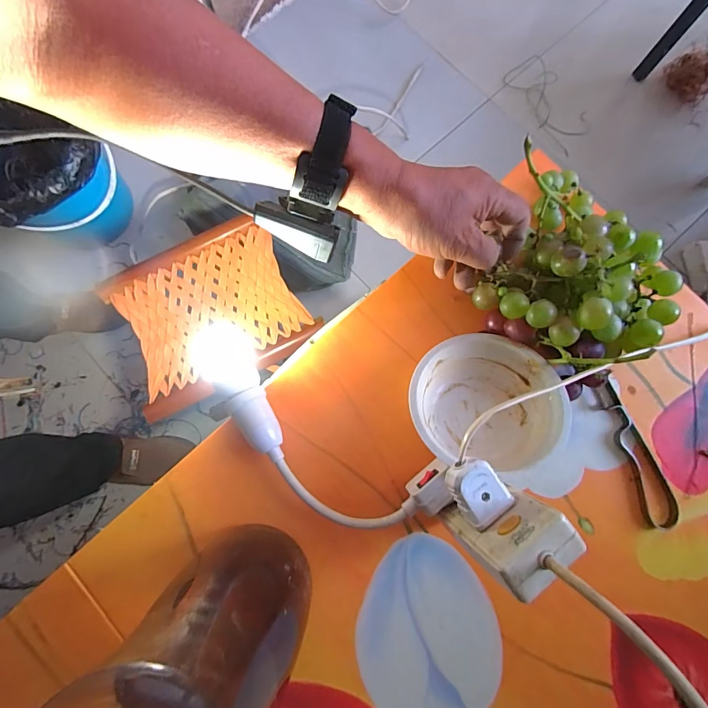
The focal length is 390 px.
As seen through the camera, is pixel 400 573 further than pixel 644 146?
No

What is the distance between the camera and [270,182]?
29.5cm

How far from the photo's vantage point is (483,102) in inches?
39.64

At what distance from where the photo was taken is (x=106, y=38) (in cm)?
19.9

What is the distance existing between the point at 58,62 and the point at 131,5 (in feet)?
0.159

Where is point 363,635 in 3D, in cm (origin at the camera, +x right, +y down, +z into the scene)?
(0.8, 24.3, 33.2)

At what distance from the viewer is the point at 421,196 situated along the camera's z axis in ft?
0.938

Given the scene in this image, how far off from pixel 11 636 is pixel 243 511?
0.202 m

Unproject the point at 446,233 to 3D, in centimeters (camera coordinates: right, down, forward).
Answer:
(7.0, -9.1, 29.2)

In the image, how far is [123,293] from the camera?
2.079ft

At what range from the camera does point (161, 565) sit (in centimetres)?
32.9

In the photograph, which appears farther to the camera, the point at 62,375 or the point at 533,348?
the point at 62,375

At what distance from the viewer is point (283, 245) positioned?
0.836 m

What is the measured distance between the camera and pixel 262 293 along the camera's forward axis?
636 millimetres

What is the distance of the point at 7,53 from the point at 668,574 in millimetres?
579

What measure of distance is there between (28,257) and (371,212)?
1.091 m

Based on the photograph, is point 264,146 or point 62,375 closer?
point 264,146

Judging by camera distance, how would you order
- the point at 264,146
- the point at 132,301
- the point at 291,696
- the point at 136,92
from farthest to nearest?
the point at 132,301 → the point at 291,696 → the point at 264,146 → the point at 136,92

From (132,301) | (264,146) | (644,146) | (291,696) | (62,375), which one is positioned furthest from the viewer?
(644,146)

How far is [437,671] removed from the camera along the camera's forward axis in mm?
323

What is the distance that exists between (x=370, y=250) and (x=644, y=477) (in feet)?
2.632

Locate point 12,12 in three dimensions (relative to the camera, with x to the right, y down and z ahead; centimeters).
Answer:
(-15.8, -15.8, 17.8)

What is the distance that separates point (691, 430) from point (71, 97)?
535 mm
